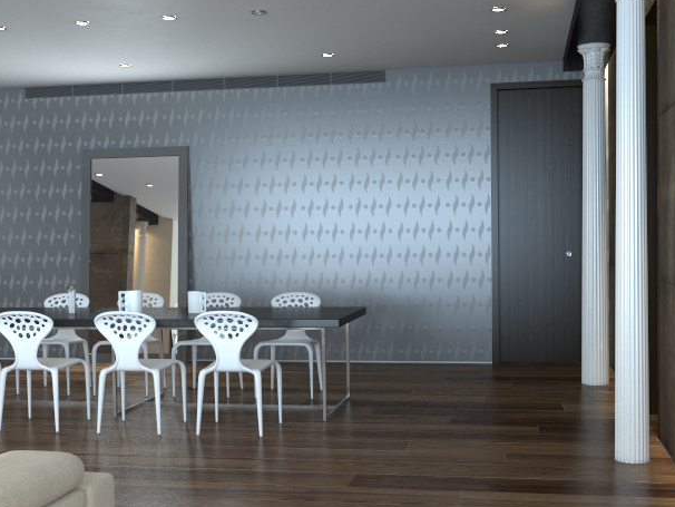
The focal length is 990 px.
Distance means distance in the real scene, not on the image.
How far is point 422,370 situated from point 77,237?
13.4 ft

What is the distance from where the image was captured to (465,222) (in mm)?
9998

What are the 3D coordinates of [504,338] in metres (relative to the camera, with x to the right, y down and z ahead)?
(1.69, 0.86, 10.04)

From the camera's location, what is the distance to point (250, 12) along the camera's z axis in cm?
749

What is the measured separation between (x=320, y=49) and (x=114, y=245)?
327 centimetres

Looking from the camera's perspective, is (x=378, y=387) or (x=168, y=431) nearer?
(x=168, y=431)

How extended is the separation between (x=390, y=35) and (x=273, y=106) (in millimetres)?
2269

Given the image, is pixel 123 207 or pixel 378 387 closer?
pixel 378 387

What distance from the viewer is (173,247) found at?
10.5 m

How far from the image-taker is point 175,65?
9655 millimetres

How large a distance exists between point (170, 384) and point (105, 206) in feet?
8.78

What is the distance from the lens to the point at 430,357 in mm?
10088

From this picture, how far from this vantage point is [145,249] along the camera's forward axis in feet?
34.5

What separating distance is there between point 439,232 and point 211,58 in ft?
9.33

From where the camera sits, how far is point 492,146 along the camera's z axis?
9924 millimetres

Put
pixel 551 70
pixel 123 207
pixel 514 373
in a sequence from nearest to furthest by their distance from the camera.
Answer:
pixel 514 373 < pixel 551 70 < pixel 123 207

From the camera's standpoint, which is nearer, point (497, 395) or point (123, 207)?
point (497, 395)

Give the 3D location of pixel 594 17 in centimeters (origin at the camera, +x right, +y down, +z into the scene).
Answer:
(190, -175, 737)

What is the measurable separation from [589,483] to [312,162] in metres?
5.81

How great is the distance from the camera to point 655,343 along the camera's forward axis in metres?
7.01

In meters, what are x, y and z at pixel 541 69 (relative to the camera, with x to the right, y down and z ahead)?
(2.02, -1.82, 9.83)

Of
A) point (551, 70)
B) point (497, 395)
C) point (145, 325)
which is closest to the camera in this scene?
point (145, 325)

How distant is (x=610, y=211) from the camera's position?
9481 mm
